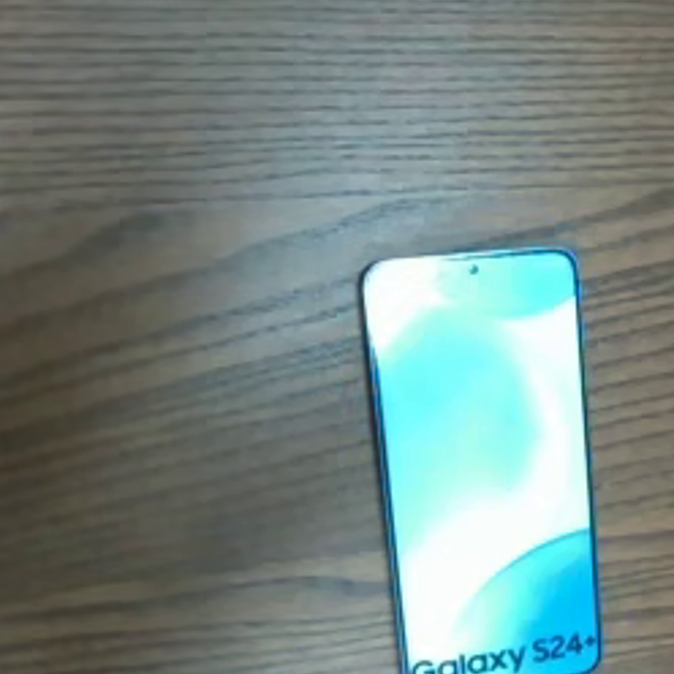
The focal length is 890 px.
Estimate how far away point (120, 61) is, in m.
0.27
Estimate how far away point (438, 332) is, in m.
0.30
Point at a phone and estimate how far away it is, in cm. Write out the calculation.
Position in the image: (471, 313)
Edges: (384, 484), (587, 469)
Size in the image = √((587 - 384)² + (484 - 469)²) = 204 px
Physical size ≈ 7.3 cm
Depth = focal length × physical size / size in the image = 890 × 7.3 / 204 = 31.8 cm
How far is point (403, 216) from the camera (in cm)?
29.8
